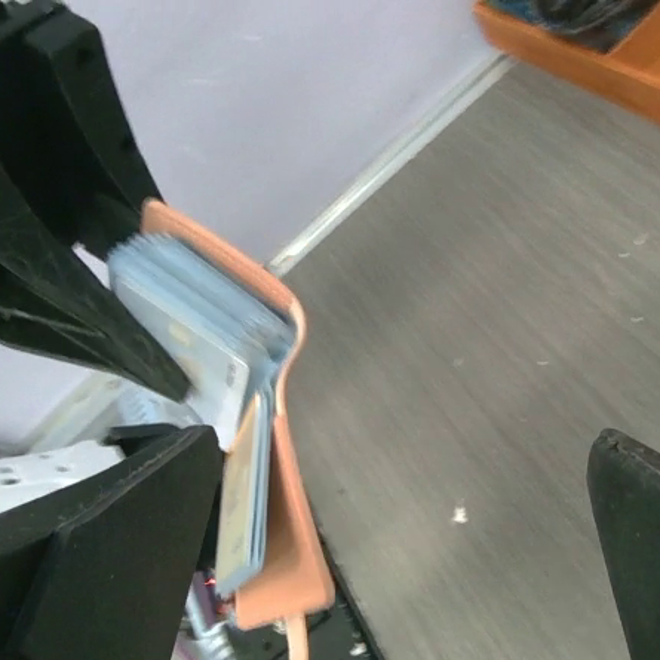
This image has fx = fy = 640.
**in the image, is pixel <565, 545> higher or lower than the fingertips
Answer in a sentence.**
In the image, pixel <565, 545> appears lower than the fingertips.

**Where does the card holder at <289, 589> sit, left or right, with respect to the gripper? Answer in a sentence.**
To grasp the card holder at <289, 589>, the jaws have to slide left.

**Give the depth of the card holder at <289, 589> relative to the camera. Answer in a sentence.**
The scene depth at the card holder at <289, 589> is 18.8 cm.

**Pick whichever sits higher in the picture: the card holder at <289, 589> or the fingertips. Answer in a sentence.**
The fingertips are higher in the picture.

